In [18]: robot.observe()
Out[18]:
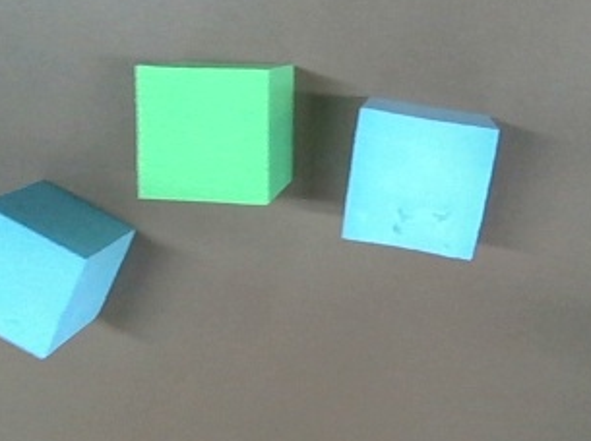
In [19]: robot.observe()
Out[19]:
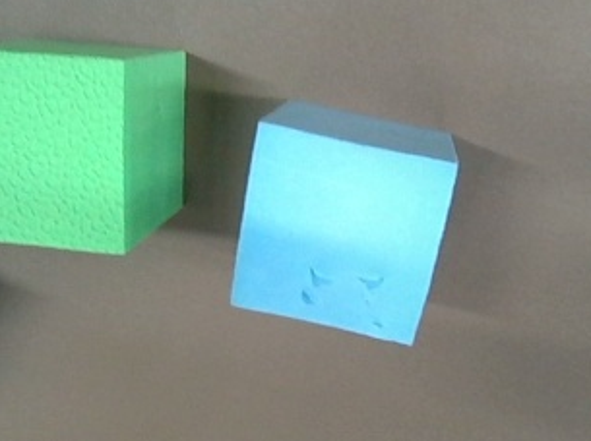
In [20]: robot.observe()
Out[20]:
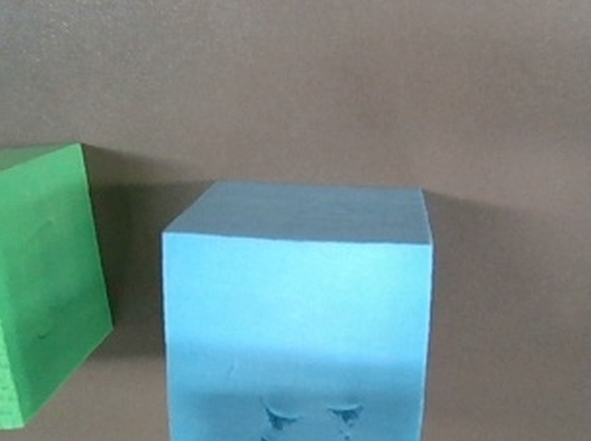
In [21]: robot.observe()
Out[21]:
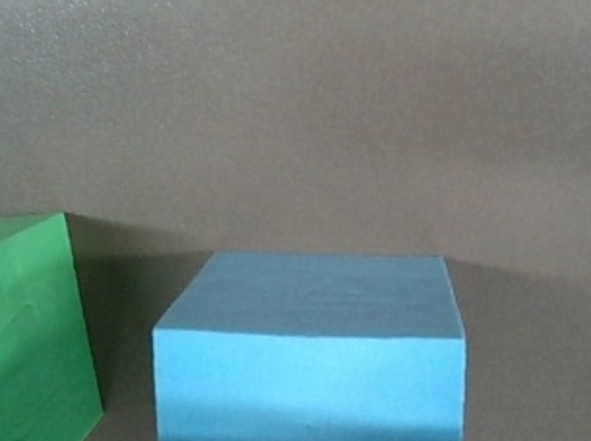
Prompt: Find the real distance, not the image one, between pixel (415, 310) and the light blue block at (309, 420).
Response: roughly 3.2 centimeters

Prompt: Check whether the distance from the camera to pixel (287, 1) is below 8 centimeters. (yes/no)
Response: no

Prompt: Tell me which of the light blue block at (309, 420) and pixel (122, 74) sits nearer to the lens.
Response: the light blue block at (309, 420)

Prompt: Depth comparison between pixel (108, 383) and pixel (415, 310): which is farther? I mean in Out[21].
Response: pixel (108, 383)

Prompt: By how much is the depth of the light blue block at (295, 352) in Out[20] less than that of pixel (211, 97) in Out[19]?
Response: 11.0 centimeters

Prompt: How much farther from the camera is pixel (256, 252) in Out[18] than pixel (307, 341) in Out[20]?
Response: 24.0 centimeters

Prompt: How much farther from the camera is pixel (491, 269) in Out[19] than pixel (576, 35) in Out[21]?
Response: 10.3 centimeters

